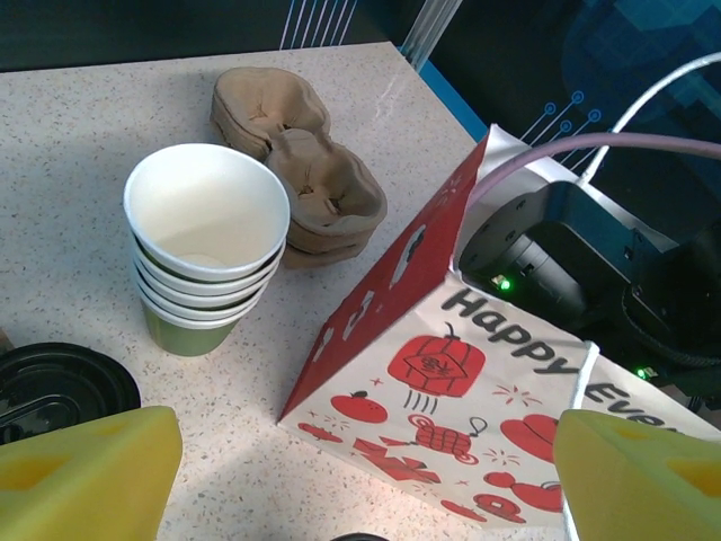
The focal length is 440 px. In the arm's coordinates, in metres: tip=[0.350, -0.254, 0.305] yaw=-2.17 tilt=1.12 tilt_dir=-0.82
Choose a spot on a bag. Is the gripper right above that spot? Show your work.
Bag: pixel (434, 386)
Where the gripper would land: (203, 523)
Gap right in the picture ≈ 0.088 m
Gap up in the picture ≈ 0.058 m
Picture right, in the arm's axes = (cos(yaw), sin(yaw)) = (cos(-2.17), sin(-2.17)) = (-0.564, -0.826)
Picture up, in the arm's axes = (-sin(yaw), cos(yaw)) = (0.826, -0.564)
Move = gap right × picture right + gap up × picture up = 0.088 × (-0.564, -0.826) + 0.058 × (0.826, -0.564) = (-0.002, -0.105) m
New position = tip + move = (0.350, -0.254) + (-0.002, -0.105) = (0.348, -0.359) m
Distance to move = √((-0.002)² + (-0.105)²) = 0.105 m
Lined up (within 0.02 m)? 0.105 ≥ 0.02, so no
